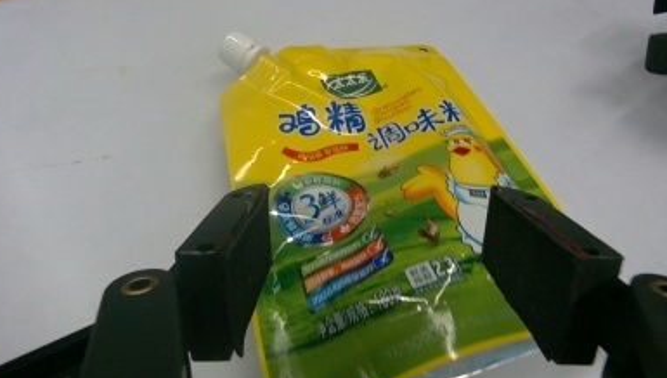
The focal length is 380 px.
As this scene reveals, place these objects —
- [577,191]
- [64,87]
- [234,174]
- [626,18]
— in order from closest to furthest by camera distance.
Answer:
[234,174], [577,191], [64,87], [626,18]

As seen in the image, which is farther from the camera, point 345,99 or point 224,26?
point 224,26

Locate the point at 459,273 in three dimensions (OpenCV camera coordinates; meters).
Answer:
(0.043, 0.028, 0.125)

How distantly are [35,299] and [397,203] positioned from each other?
0.15 metres

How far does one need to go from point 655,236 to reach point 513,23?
0.18 m

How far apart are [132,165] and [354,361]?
0.15m

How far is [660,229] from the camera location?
0.18 m

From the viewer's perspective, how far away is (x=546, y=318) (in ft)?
0.24

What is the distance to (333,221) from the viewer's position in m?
0.16

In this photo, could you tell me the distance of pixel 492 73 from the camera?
9.83 inches

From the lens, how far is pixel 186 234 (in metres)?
0.17

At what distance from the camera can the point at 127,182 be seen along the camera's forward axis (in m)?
0.19

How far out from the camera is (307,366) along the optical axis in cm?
12.2

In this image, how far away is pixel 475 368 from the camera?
0.366 feet

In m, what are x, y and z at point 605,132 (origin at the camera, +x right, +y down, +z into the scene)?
(0.164, -0.034, 0.222)

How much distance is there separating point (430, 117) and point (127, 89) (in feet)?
0.59

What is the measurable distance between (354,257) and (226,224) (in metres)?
0.07

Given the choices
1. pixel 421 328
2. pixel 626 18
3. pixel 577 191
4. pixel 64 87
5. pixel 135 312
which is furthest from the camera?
pixel 626 18

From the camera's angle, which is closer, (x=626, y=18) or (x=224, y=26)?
(x=224, y=26)

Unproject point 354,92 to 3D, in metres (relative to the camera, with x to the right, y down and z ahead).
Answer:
(0.012, -0.055, 0.217)

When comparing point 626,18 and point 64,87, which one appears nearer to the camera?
point 64,87

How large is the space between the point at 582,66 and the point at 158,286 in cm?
30.0

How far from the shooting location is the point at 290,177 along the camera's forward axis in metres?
0.17
